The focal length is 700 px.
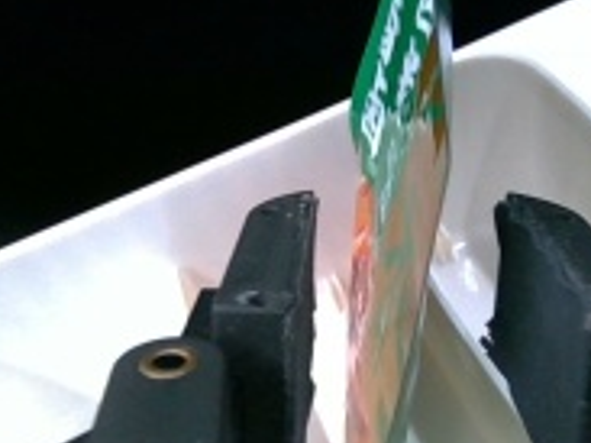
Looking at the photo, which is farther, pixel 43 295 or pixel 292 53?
pixel 292 53

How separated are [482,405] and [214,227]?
112 mm

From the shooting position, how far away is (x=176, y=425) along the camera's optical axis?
6.2 centimetres

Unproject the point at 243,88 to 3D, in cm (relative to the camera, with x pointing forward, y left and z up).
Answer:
(95.1, 6.9, 18.0)

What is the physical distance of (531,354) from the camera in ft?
0.285

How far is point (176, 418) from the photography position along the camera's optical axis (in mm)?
62

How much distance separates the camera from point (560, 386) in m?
0.079

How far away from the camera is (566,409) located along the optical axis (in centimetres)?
7.8

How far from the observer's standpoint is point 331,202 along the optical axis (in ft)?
0.880

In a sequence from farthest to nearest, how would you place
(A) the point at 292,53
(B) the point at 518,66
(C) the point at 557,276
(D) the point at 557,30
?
(A) the point at 292,53
(D) the point at 557,30
(B) the point at 518,66
(C) the point at 557,276

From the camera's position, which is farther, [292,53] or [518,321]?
[292,53]

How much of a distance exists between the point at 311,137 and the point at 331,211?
0.036 metres

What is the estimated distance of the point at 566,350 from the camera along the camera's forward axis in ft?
0.253

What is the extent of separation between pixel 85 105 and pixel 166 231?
71.2 centimetres

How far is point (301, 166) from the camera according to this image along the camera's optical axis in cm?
25.4

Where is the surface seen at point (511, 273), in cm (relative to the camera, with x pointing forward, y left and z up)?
(9.3, -2.9, -0.7)

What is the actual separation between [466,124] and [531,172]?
3.1 centimetres

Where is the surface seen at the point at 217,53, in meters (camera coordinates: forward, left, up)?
(0.906, 0.099, 0.217)

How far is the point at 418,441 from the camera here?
0.817ft

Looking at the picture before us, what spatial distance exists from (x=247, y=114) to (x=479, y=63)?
0.745 m

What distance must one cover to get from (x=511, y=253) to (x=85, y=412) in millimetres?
239

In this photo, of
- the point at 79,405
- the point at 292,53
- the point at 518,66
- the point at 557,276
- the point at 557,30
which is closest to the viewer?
the point at 557,276

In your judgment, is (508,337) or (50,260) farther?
(50,260)
